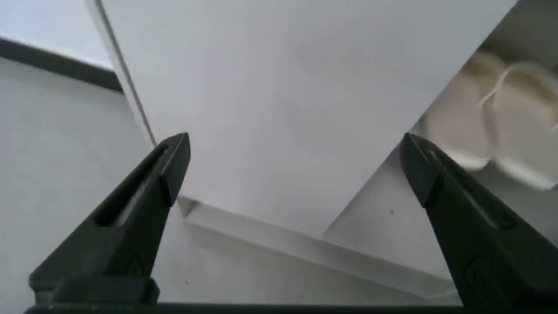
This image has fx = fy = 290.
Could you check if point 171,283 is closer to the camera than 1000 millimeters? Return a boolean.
true
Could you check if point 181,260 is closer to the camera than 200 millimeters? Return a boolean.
false
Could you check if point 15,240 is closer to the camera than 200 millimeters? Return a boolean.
false
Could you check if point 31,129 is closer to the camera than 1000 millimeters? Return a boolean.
true
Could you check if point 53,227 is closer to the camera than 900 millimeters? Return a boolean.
true
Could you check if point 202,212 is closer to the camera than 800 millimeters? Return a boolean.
true
